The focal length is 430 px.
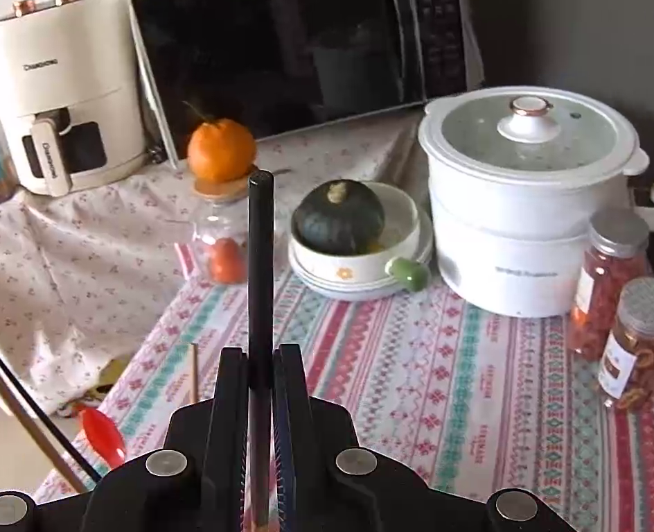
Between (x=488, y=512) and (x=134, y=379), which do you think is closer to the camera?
(x=488, y=512)

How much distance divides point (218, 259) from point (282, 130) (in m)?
0.215

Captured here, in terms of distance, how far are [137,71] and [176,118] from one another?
160 millimetres

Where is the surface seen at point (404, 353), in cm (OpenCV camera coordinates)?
(8.4, 9.3, 53.5)

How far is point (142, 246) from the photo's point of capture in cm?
80.3

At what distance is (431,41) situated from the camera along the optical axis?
691 millimetres

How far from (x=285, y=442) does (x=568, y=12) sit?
83.9 cm

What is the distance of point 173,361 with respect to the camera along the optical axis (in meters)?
0.561

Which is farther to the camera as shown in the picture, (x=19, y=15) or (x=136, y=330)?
(x=136, y=330)

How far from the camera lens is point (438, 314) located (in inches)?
22.45

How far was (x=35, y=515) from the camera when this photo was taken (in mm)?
64

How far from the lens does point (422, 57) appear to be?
2.309ft

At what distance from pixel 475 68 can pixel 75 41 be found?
0.638m

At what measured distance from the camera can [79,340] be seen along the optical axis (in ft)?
2.617

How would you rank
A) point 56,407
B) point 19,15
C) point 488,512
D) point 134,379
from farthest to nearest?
1. point 56,407
2. point 19,15
3. point 134,379
4. point 488,512

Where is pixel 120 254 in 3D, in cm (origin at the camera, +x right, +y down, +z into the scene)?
(-34.5, -1.6, 80.4)

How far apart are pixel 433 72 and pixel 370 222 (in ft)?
0.997

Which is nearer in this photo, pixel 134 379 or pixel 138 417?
pixel 138 417

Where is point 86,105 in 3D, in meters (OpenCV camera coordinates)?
(-0.355, -0.237, 0.670)

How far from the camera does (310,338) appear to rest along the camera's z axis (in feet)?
1.863

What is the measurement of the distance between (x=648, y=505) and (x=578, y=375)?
0.164m

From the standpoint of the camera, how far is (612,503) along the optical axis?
0.352m

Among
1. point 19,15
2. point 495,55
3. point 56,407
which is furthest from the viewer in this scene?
point 495,55
